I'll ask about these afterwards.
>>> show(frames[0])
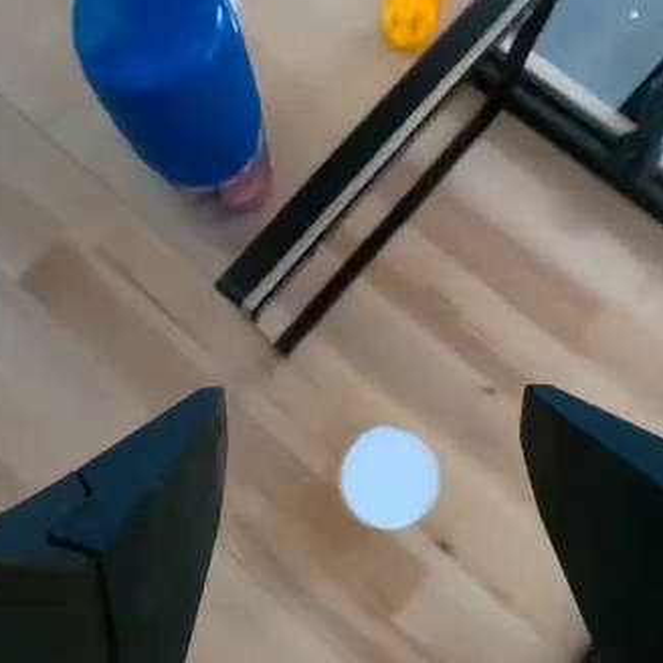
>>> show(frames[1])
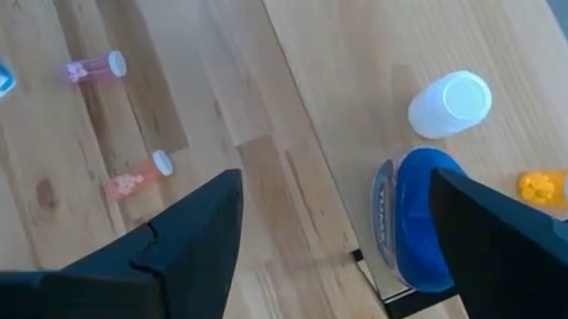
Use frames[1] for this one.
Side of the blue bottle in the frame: right.
